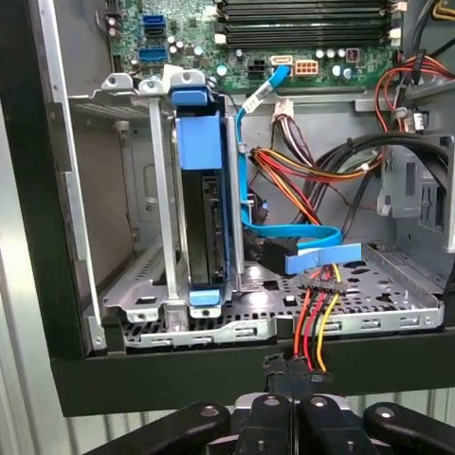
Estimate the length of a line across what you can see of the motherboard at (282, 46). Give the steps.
Real size ≈ 23.7 cm
Edges: (110, 46), (391, 46)
Size in pixels = 391 − 110 = 281 px
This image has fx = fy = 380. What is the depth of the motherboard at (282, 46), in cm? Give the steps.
Distance from the camera = focal length × real size / size in pixels = 380 × 23.7 / 281 = 32.0 cm
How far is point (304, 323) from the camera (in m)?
0.199
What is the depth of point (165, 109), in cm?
19.5
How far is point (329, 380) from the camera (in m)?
0.191
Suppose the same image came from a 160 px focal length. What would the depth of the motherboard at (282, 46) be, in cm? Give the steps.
Distance from the camera = focal length × real size / size in pixels = 160 × 23.7 / 281 = 13.5 cm
